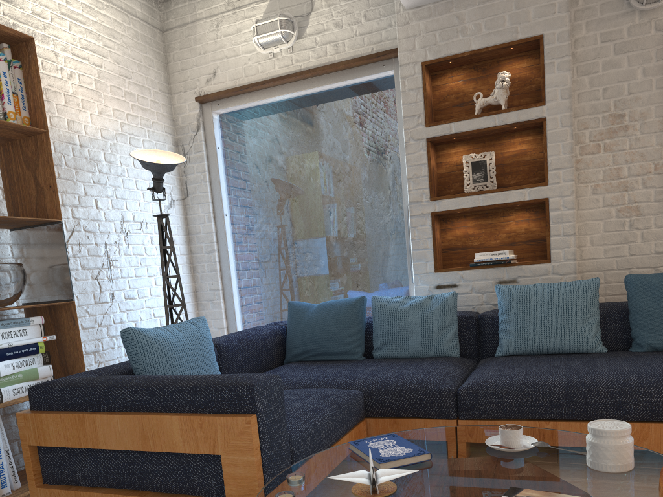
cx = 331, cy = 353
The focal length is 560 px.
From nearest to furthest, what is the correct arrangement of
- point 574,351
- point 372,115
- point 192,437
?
point 192,437, point 574,351, point 372,115

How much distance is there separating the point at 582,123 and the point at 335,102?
5.26 feet

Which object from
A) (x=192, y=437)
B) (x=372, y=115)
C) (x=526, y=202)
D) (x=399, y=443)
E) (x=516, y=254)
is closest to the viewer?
(x=399, y=443)

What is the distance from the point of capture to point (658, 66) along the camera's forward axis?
308 cm

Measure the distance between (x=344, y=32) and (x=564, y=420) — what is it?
2857 mm

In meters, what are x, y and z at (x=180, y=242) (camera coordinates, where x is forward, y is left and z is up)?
(4.32, 1.15, 0.85)

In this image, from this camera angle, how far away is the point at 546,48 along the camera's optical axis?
3118 mm

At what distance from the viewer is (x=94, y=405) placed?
203 centimetres

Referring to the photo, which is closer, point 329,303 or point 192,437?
point 192,437

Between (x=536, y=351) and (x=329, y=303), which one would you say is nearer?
(x=536, y=351)

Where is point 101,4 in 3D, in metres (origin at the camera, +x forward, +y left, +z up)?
(3.64, 1.48, 2.25)

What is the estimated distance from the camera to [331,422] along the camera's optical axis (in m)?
2.33

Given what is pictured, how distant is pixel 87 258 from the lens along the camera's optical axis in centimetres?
347

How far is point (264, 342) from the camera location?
3.40 metres

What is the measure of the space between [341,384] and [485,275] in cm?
126

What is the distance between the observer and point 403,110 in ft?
11.4

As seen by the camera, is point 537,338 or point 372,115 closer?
point 537,338

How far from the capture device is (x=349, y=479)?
1.38m

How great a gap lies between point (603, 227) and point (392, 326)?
138cm

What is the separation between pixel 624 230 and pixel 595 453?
7.74ft

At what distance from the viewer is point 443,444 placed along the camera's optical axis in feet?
5.58

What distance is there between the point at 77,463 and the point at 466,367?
194 cm

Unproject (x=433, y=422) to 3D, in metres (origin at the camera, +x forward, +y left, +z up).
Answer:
(2.62, -0.47, -0.32)
